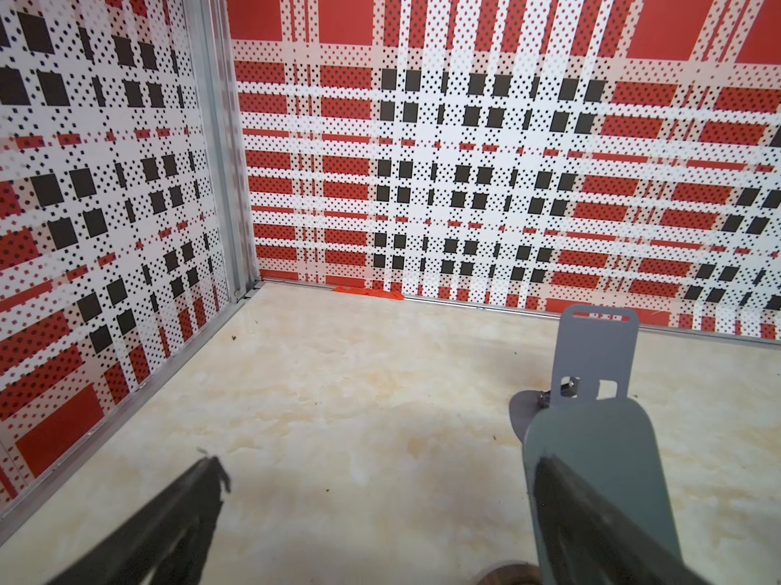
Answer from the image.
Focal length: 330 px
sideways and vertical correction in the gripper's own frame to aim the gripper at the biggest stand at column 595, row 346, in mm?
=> Right by 168 millimeters; down by 62 millimeters
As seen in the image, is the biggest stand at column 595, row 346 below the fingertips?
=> No
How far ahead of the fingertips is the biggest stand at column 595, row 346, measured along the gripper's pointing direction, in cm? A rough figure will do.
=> 14 centimeters
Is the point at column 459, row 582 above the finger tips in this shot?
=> No
